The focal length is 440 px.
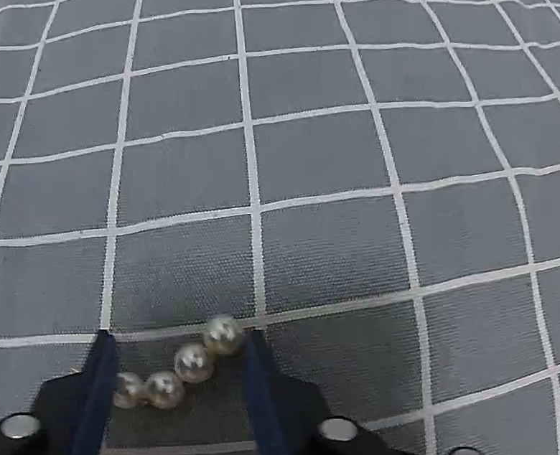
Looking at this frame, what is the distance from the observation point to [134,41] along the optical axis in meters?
0.18

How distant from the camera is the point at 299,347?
5.02 inches

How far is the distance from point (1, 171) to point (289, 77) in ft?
0.41

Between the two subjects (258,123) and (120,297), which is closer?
(120,297)

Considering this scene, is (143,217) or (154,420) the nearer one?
(154,420)

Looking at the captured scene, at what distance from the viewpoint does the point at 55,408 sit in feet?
0.24

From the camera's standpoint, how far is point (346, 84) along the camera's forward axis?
6.81 inches

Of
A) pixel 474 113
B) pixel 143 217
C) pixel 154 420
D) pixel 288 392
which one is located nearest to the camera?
pixel 288 392

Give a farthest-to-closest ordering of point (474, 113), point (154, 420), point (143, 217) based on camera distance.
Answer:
point (474, 113) → point (143, 217) → point (154, 420)

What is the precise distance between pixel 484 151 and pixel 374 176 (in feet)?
0.16

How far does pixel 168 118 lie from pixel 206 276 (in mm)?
66

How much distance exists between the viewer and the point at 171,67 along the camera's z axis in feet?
0.58

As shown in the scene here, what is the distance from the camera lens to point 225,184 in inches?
5.94

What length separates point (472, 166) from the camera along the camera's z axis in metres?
0.16

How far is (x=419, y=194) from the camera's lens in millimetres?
150

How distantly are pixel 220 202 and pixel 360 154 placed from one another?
0.175 ft

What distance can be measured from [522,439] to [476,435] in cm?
1.8

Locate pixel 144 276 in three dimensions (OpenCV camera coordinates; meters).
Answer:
(-0.043, 0.016, 0.136)

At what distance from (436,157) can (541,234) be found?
5.0cm

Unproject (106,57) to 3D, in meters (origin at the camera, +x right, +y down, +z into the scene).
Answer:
(-0.075, -0.078, 0.179)

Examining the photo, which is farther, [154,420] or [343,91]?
[343,91]

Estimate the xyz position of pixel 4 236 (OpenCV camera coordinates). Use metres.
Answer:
(-0.100, 0.003, 0.140)

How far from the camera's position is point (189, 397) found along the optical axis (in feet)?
0.39
